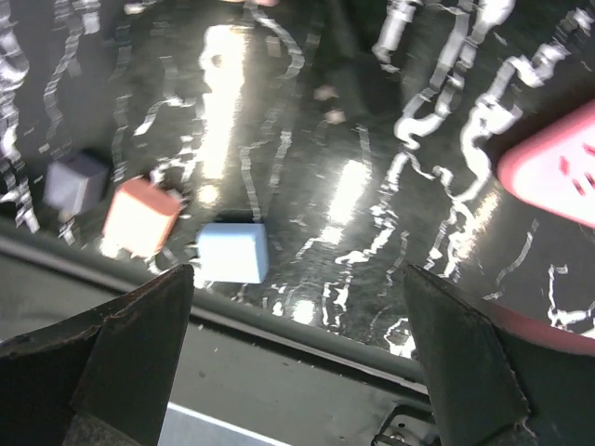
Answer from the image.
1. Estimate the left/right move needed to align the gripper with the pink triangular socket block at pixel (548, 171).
13.5 centimeters to the right
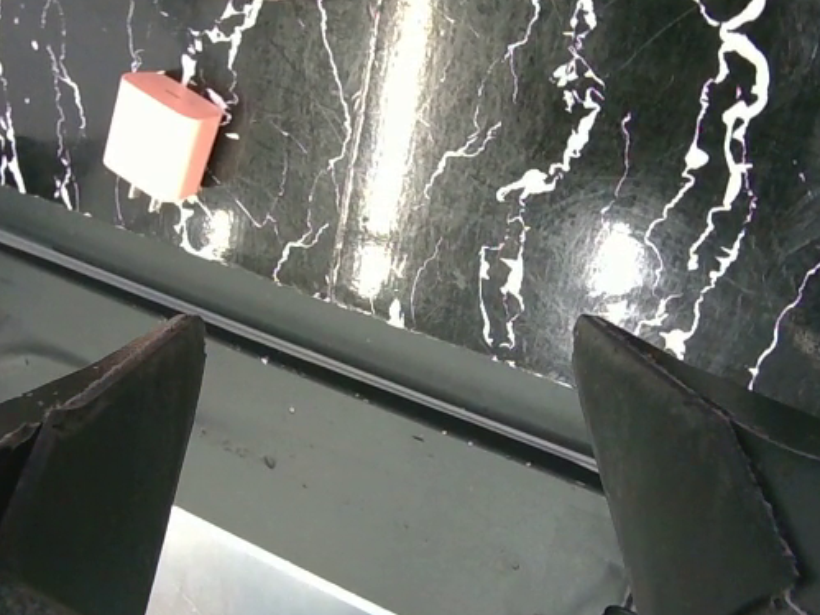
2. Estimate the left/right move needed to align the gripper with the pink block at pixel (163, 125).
9.5 centimeters to the left
